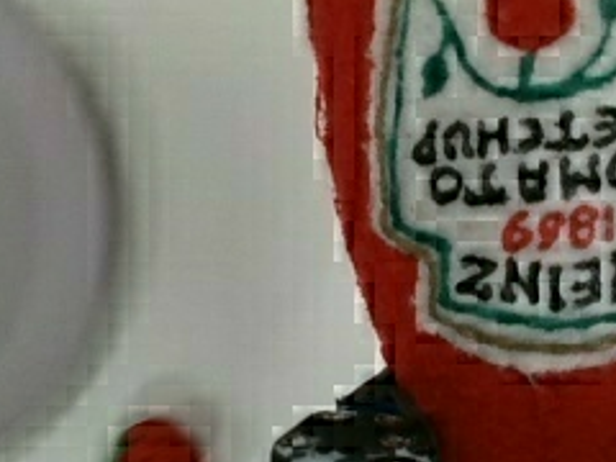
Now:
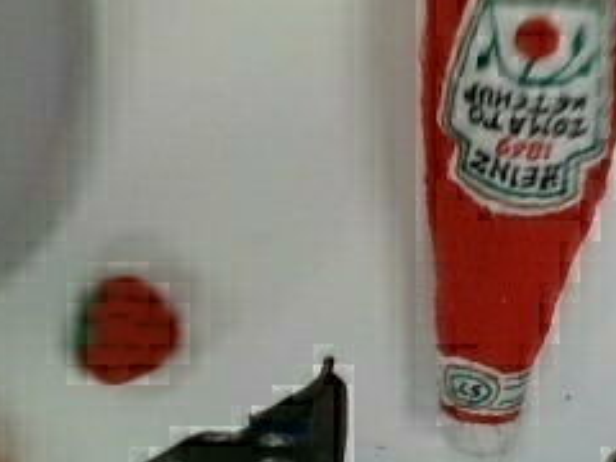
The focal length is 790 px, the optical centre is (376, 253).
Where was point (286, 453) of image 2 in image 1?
on the gripper
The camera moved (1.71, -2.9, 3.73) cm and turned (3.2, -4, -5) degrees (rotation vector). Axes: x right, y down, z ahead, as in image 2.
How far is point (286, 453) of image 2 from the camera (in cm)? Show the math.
Same point in image 1: it moves with the camera, so can't triangulate
Depth: about 11.9 cm
